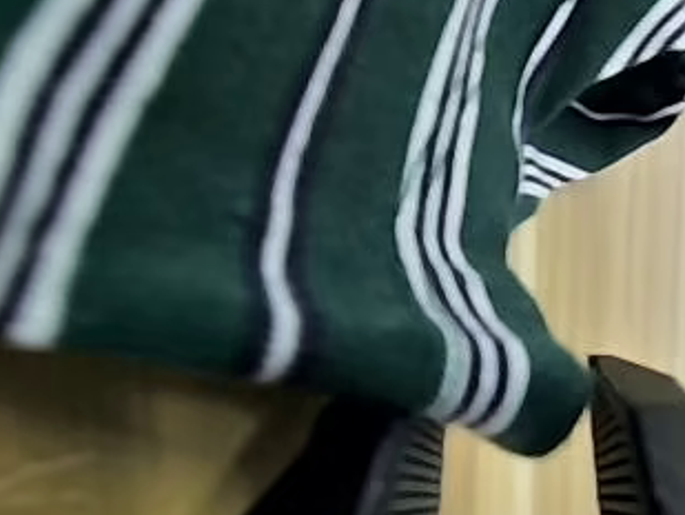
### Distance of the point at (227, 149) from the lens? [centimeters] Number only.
7.7

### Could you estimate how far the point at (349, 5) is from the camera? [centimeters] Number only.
8.4

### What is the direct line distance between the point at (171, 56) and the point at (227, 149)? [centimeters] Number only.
1.0

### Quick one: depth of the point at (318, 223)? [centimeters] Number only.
8.0

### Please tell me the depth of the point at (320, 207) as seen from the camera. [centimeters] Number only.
8.0

